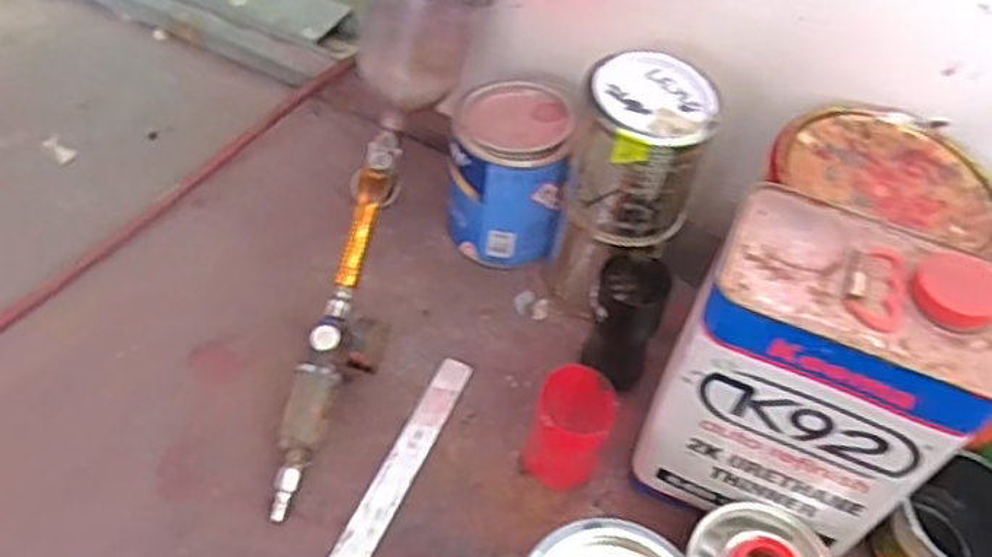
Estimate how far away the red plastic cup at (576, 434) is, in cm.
63.0
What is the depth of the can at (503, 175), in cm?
76.7
